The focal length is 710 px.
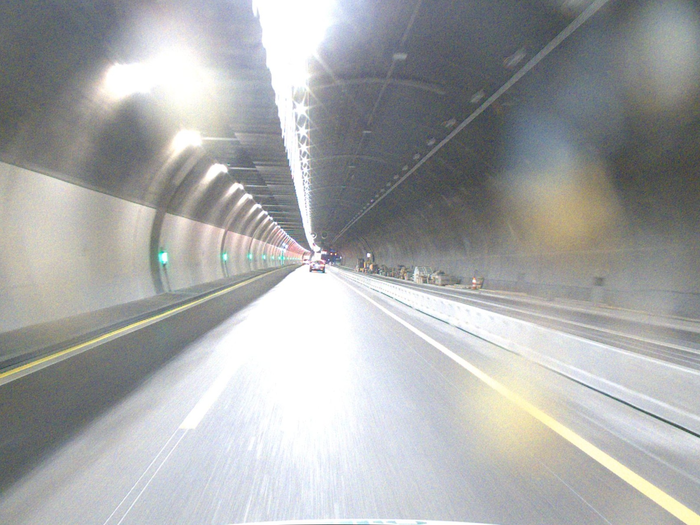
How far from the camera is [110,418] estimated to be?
667 cm

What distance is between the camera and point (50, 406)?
7.25 metres

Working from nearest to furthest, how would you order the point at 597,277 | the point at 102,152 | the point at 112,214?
the point at 102,152 → the point at 112,214 → the point at 597,277

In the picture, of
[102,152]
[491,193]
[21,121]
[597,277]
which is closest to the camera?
[21,121]

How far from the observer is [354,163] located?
48.8 m

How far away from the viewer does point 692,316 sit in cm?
1955

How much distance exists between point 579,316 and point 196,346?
11.9 metres

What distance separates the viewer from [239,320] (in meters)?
17.3

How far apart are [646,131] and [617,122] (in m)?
1.28

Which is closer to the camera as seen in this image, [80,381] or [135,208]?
[80,381]

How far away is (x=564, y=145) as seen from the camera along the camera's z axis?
2542cm

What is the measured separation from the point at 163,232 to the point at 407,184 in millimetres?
28239

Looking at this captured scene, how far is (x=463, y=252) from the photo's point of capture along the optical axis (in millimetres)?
51360

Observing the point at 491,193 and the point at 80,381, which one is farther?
the point at 491,193

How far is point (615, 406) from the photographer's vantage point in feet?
24.6

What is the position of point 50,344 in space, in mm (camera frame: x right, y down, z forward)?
(-5036, 1304, 11752)

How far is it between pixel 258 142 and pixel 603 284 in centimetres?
1377

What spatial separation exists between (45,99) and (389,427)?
32.5ft

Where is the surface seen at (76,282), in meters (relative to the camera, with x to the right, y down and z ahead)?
(-6.71, 0.48, 17.22)

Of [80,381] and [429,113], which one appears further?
[429,113]

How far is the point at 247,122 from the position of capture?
2097 centimetres

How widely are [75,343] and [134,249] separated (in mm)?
11033

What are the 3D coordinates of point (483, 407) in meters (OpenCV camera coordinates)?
(1.39, 1.44, 7.39)
